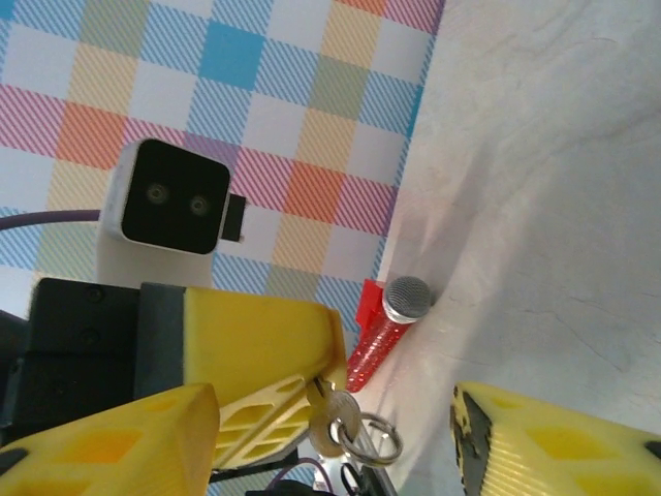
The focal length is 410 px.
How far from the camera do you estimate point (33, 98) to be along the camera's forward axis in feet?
1.923

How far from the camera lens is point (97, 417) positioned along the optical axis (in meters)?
0.074

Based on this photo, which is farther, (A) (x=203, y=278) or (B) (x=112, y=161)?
(B) (x=112, y=161)

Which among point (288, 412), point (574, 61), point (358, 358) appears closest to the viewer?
point (288, 412)

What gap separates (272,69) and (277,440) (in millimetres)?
626

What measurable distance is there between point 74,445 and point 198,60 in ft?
2.160

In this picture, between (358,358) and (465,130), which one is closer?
(465,130)

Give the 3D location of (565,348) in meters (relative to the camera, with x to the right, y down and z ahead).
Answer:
(0.149, 0.062, 0.250)

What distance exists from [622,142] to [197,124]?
0.556 m

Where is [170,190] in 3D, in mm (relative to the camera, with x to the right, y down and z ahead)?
(-62, -24, 162)

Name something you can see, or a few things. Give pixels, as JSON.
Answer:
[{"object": "small split ring", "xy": [378, 440]}]

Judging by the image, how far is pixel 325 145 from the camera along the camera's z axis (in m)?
0.666

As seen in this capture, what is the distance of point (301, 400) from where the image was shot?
0.103 m

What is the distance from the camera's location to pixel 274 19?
63.3cm

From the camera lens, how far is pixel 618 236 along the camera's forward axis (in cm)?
23.1

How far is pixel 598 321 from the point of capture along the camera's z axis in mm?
231

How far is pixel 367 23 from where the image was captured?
2.158 ft

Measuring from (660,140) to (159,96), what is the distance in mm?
614
